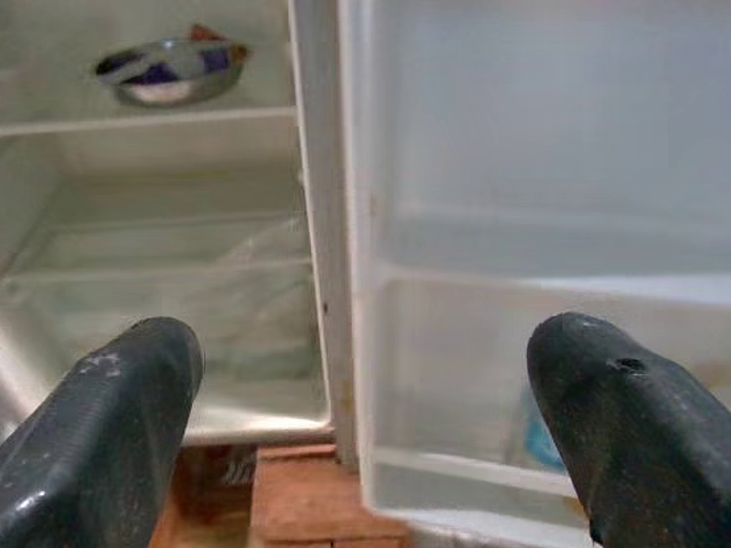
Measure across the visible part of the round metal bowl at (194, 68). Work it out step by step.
Physical size ≈ 14.4 cm
Endpoints: (105, 84), (245, 60)
Size in pixels = √((245 - 105)² + (84 - 60)²) = 142 px
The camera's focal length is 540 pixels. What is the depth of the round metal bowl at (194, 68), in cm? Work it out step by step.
Distance = focal length × physical size / size in pixels = 540 × 14.4 / 142 = 54.8 cm
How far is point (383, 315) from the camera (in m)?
0.42
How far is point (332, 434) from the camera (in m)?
0.76
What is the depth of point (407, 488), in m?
0.58
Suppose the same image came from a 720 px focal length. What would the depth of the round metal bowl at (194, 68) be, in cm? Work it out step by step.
Distance = focal length × physical size / size in pixels = 720 × 14.4 / 142 = 73.0 cm
